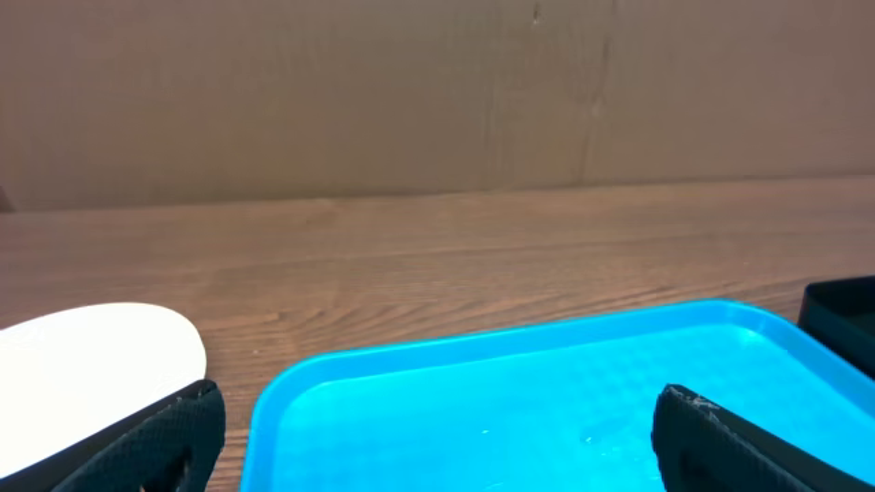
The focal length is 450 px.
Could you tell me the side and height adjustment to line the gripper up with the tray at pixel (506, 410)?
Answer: 46 mm to the right, 159 mm down.
